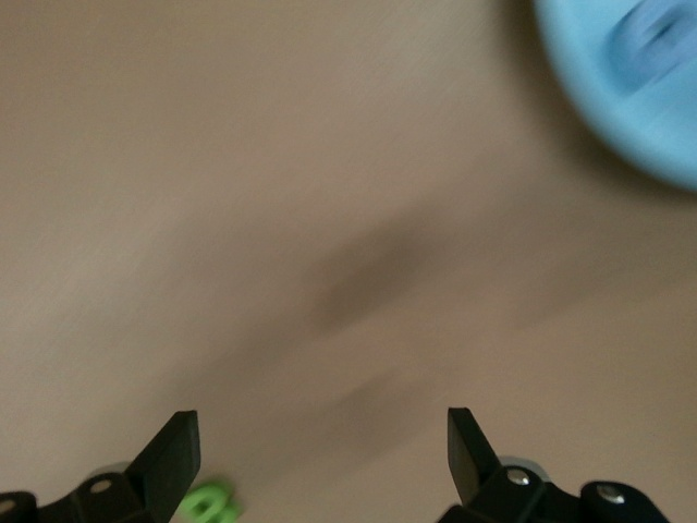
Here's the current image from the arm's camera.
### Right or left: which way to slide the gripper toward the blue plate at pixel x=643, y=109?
right

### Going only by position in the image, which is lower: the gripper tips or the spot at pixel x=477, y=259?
the gripper tips

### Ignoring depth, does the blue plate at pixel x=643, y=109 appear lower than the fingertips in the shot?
no

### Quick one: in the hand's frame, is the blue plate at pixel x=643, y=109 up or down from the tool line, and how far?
4.8 in up

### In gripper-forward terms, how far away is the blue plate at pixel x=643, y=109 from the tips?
0.9 in

